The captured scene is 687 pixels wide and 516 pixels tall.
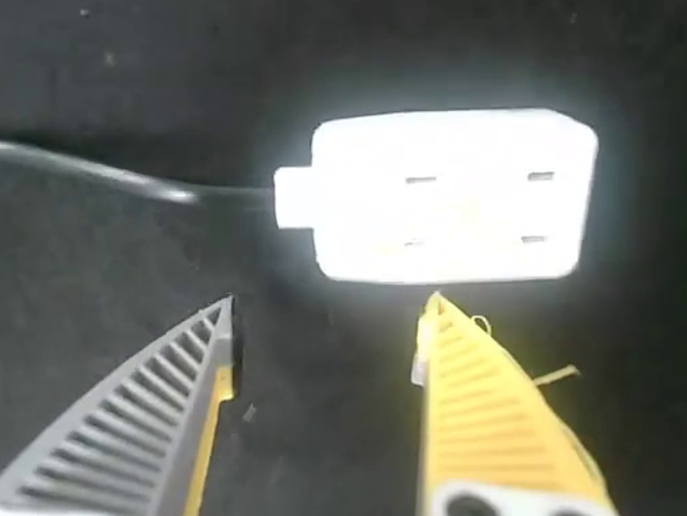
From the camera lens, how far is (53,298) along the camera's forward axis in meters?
0.134

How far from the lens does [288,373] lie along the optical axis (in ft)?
0.481

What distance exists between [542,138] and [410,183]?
2.5 centimetres

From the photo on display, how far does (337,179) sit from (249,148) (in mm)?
24

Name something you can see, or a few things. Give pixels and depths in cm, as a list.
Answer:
- outlet socket (453,199): 11.3 cm
- desk (89,25): 11.5 cm

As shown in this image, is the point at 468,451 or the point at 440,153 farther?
the point at 440,153

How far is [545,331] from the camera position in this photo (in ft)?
0.486

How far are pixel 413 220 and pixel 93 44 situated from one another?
0.071 meters

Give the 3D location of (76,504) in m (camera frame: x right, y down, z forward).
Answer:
(-0.033, 0.030, 0.076)

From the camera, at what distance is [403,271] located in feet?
0.387

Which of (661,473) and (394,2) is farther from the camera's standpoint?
(661,473)

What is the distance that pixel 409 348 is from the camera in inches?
5.77

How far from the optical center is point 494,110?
0.128m

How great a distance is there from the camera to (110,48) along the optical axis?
0.383 feet

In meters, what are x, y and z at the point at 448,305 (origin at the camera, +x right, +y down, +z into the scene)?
(0.021, 0.009, 0.124)

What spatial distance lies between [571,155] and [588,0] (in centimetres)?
3.4

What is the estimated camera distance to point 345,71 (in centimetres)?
12.3

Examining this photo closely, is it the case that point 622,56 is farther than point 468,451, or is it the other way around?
point 622,56
